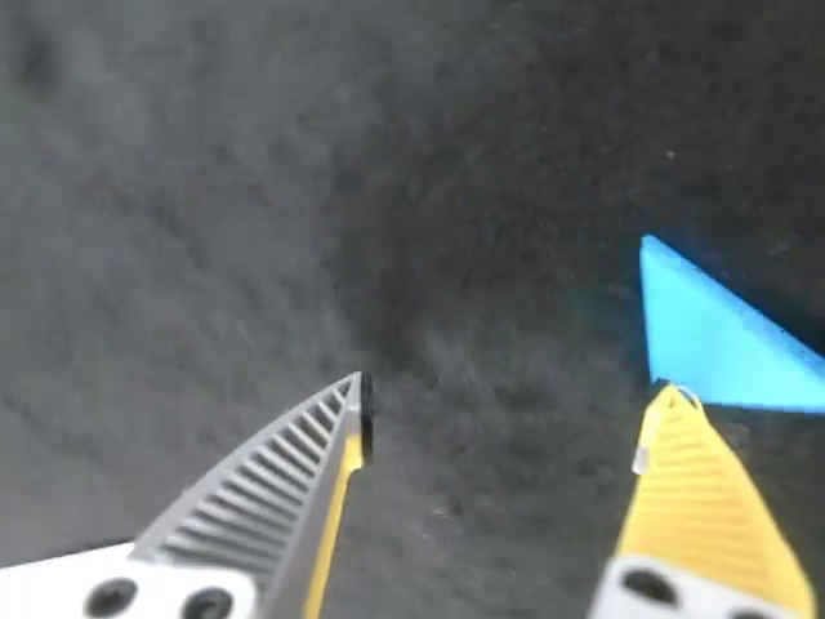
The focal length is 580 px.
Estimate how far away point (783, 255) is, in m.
0.104
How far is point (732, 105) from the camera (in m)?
0.098
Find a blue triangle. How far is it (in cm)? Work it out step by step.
Pixel: (708, 344)
Edges: (687, 389), (748, 305)
Apparent span = √((748 - 687)² + (389 - 305)²) = 104 px
Actual span ≈ 1.9 cm
Depth = focal length × actual span / apparent span = 580 × 1.9 / 104 = 10.6 cm
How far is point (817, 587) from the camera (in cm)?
12.6
